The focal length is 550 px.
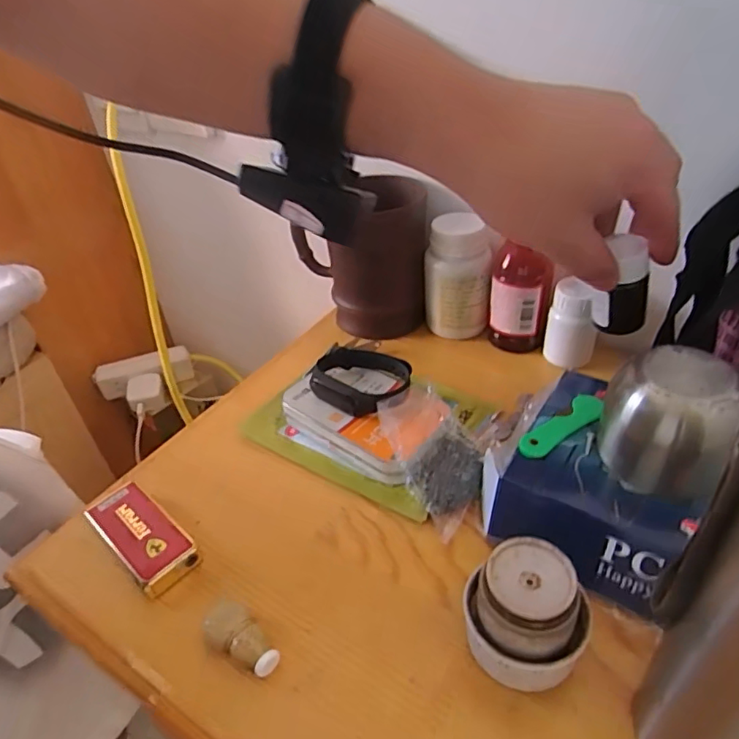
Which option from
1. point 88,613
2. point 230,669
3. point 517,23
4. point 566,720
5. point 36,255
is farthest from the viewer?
point 36,255

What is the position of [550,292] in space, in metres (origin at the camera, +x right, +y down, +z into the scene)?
(0.132, -0.057, 0.404)

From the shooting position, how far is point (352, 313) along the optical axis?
455mm

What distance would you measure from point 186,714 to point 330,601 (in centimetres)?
7.9

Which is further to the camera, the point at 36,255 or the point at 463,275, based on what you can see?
the point at 36,255

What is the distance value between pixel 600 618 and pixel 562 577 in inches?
2.17

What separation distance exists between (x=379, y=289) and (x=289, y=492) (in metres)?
0.167

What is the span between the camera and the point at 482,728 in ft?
0.760

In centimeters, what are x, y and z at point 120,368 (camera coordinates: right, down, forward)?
(-32.5, -0.2, 72.6)

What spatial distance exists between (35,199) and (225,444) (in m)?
0.436

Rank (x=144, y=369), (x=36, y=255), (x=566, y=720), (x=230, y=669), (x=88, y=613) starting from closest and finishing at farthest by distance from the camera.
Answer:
1. (x=566, y=720)
2. (x=230, y=669)
3. (x=88, y=613)
4. (x=36, y=255)
5. (x=144, y=369)

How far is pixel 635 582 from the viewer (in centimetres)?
25.8

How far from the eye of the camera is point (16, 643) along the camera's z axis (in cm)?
35.4

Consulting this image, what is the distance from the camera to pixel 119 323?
0.735 meters

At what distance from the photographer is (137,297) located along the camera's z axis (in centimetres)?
74.0

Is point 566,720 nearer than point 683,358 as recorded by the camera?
Yes

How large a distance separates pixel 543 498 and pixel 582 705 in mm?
88

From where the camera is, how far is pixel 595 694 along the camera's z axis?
0.241 metres

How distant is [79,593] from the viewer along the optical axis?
299mm

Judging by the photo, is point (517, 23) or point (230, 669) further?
point (517, 23)

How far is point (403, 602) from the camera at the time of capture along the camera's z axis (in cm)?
28.0

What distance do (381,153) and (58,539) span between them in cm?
28.4

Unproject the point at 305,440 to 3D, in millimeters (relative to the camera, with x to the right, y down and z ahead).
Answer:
(-43, 48, 375)
